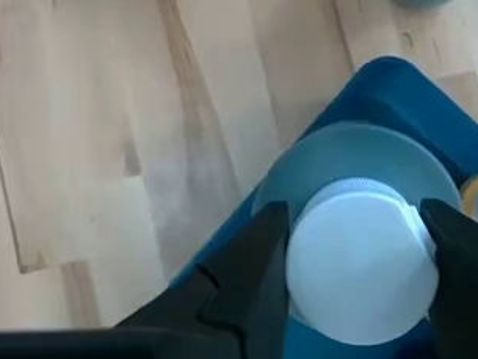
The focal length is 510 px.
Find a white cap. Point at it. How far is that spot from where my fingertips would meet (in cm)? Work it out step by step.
Where the fingertips would meet: pixel (365, 230), depth ≈ 10.9 cm
White cap: pixel (361, 268), depth ≈ 8.9 cm
Forward = object depth - fingertip depth = 8.9 - 10.9 = -2.0 cm
Right of the fingertips ≈ -0.3 cm
Down from the fingertips ≈ 0.3 cm
Total distance = √(forward² + right² + down²) = √((-2.0)² + (-0.3)² + 0.3²) = 2.0 cm
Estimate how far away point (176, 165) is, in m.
0.319
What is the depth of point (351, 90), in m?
0.268
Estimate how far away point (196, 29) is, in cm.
32.4
